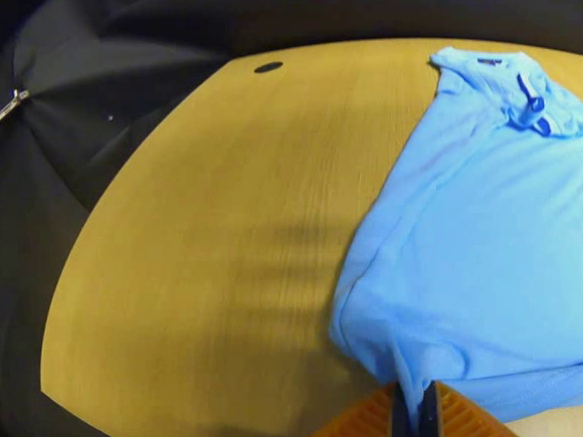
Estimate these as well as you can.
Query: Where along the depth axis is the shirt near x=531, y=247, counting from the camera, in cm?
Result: That's 16.8 centimeters.
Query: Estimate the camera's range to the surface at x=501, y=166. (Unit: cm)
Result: Roughly 22.4 centimeters.
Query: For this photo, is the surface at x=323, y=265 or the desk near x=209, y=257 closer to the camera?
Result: The surface at x=323, y=265, it seems.
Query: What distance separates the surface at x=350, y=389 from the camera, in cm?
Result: That's 15.1 centimeters.
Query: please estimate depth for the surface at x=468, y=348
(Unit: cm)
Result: I'd estimate 14.1 centimeters.
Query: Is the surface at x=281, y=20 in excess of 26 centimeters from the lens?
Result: yes
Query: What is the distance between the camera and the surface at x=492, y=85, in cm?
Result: The surface at x=492, y=85 sits about 31.6 centimeters away.
